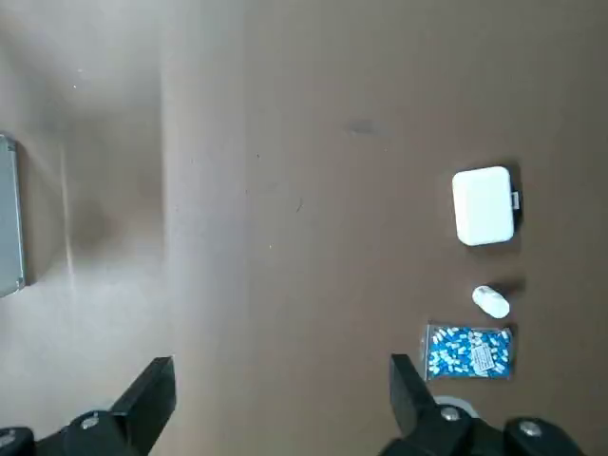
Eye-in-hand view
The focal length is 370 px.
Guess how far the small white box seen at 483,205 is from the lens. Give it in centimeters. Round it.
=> 52 centimeters
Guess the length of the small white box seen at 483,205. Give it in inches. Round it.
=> 4 inches
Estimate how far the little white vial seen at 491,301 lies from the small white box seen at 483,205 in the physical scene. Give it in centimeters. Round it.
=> 14 centimeters
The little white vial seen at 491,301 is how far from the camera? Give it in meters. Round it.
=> 0.53 meters
